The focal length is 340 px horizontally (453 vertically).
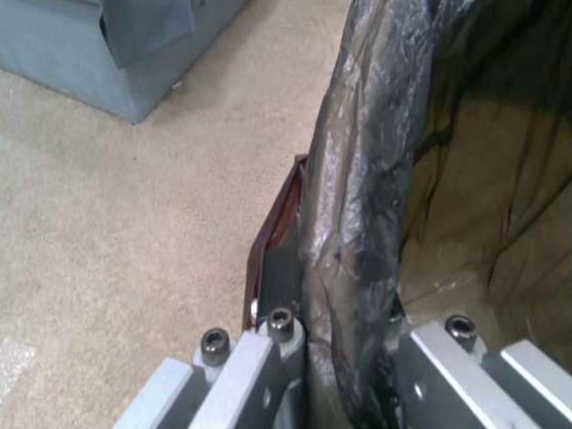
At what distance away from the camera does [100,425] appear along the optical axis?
0.372 meters

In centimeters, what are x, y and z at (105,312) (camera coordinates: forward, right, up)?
(44.4, -24.2, -9.9)

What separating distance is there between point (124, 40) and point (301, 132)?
1.061 feet

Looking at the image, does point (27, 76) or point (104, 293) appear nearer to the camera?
point (104, 293)

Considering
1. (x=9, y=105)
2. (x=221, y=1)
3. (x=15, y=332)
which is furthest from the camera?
(x=221, y=1)

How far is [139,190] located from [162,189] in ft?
0.124

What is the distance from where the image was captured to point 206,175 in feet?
1.940

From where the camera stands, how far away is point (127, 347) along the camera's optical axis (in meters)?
0.422

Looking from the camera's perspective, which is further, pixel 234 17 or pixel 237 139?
pixel 234 17

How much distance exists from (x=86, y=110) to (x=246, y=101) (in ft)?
1.003

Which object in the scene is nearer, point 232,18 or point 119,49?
point 119,49

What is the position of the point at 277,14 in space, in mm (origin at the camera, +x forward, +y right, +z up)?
(911, -22, 402)

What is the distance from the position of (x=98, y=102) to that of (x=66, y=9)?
0.462ft

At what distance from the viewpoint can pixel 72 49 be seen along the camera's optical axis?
1.886 ft

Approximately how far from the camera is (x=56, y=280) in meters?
0.458

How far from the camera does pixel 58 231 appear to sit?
1.643ft

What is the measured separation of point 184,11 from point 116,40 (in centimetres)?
10.4

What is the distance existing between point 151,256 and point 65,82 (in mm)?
347

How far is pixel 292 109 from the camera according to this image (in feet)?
2.291

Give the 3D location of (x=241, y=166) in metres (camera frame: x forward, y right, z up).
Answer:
(0.606, -0.080, 0.063)

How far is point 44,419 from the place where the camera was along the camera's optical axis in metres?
0.370

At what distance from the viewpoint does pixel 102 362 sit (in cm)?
40.9

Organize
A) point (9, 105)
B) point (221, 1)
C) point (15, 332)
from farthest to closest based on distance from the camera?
point (221, 1)
point (9, 105)
point (15, 332)
